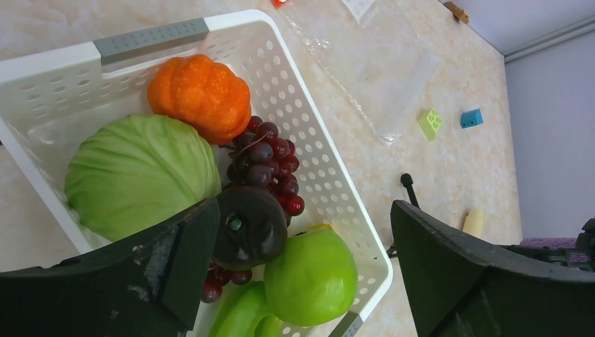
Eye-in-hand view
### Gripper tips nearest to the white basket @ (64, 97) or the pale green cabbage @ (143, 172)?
pale green cabbage

